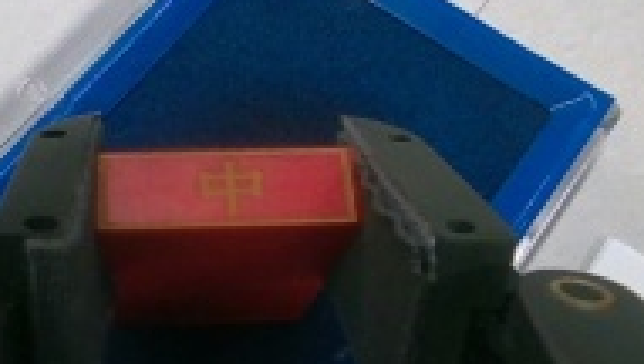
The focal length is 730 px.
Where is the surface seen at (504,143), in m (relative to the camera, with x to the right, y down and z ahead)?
(0.032, -0.007, 0.146)

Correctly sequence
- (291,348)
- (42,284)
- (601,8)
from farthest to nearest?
(601,8), (291,348), (42,284)

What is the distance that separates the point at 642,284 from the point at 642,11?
0.066 metres

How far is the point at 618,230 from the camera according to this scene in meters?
0.159

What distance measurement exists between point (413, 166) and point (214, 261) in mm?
26

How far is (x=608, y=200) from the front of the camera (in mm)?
161

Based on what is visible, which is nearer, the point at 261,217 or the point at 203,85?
the point at 261,217

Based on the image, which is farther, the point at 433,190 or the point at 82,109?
the point at 82,109

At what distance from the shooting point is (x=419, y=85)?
0.150 meters

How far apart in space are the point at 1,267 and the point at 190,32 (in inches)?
3.42

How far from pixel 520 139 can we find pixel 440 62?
22 mm

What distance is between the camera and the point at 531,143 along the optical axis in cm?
14.7

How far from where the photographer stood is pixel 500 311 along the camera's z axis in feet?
0.258

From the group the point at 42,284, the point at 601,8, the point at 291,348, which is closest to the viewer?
the point at 42,284

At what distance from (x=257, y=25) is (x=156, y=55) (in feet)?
0.070

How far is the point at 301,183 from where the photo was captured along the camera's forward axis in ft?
0.275

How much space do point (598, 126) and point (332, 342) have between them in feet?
0.217

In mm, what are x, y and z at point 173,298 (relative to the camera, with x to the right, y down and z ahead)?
(-20, 16, 98)

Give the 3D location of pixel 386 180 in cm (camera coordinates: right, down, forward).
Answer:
(0.7, 0.0, 8.5)

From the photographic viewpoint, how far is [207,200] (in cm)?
8.0

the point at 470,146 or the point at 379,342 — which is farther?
the point at 470,146

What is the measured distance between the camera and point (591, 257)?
15.5 centimetres

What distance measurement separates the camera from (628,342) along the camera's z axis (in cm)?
7.1
